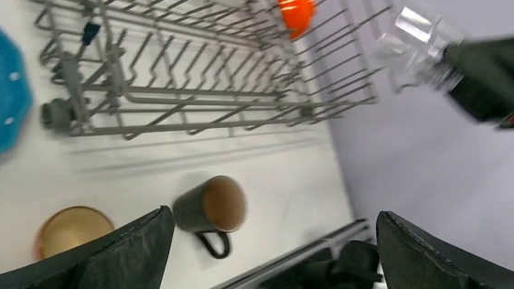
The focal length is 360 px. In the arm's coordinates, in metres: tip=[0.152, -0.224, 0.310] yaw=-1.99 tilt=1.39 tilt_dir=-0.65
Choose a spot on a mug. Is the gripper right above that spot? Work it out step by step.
Mug: pixel (74, 226)
Where the gripper would land: (24, 271)
Error right in the image ≈ 0.023 m
Error up in the image ≈ 0.043 m
Image right, in the arm's axes = (cos(yaw), sin(yaw)) = (cos(-1.99), sin(-1.99)) = (-0.407, -0.913)
Image up, in the arm's axes = (-sin(yaw), cos(yaw)) = (0.913, -0.407)
Move = error right × image right + error up × image up = 0.023 × (-0.407, -0.913) + 0.043 × (0.913, -0.407) = (0.030, -0.038) m
New position = tip + move = (0.152, -0.224) + (0.030, -0.038) = (0.182, -0.262) m
Distance to move = √(0.030² + (-0.038)²) = 0.048 m
Lined up (within 0.02 m)? 0.048 ≥ 0.02, so no
